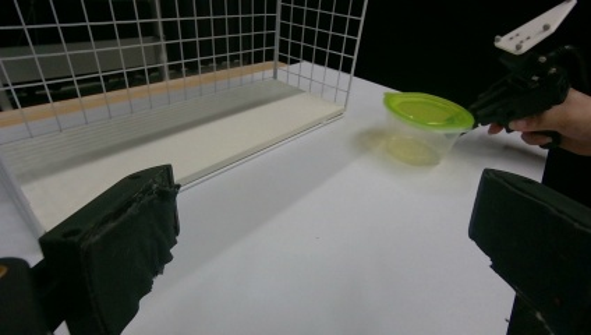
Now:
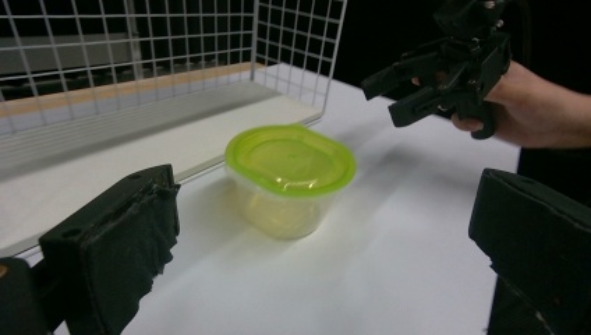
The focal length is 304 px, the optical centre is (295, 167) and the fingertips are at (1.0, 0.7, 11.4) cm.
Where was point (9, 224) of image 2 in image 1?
[60, 211]
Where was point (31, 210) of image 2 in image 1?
[77, 199]
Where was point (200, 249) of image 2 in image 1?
[217, 244]
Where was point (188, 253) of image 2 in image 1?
[205, 249]
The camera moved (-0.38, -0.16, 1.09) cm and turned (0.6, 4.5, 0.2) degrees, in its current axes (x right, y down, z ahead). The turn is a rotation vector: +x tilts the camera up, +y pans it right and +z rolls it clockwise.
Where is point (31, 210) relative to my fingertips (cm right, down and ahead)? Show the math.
In image 1: (77, 199)
Lens distortion: small
Without the rotation = (77, 199) rotated by (-0.6, -4.5, -0.2) degrees = (38, 205)
Shift in x = 38 − 31 = 7 px, too small to triangulate
Estimated depth ≈ 22.3 cm
Right of the camera ≈ -19.6 cm
Down from the camera ≈ 3.1 cm
From the fingertips = (right, down, depth) − fingertips = (-19.6, 3.1, 22.3) − (1.0, 0.7, 11.4) = (-20.6, 2.4, 10.9) cm
Between the fingers? no
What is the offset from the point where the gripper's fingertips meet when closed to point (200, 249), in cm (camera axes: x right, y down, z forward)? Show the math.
In image 1: (217, 244)
Lens distortion: small
Without the rotation = (217, 244) rotated by (-0.6, -4.5, -0.2) degrees = (191, 250)
Shift in x = 191 − 200 = -9 px, too small to triangulate
Estimated depth ≈ 23.5 cm
Right of the camera = (x − centre x) × depth ÷ focal length = (200 − 295) × 23.5 ÷ 304 = -7.3 cm
Down from the camera = (y − centre y) × depth ÷ focal length = (249 − 167) × 23.5 ÷ 304 = 6.3 cm
From the fingertips = (right, down, depth) − fingertips = (-7.3, 6.3, 23.5) − (1.0, 0.7, 11.4) = (-8.3, 5.6, 12.1) cm
Between the fingers? no
